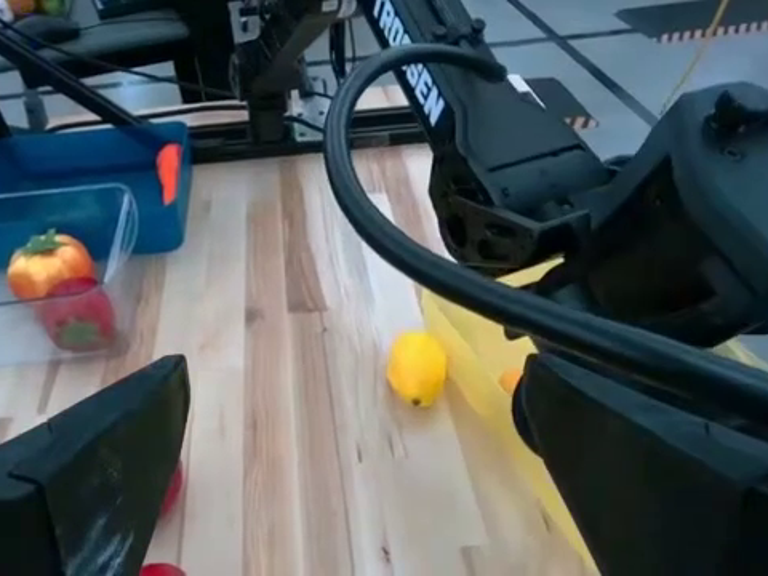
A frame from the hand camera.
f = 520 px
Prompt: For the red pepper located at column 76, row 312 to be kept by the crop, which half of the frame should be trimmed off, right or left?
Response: Right.

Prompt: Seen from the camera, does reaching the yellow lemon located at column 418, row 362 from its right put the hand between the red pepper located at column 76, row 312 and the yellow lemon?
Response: No.

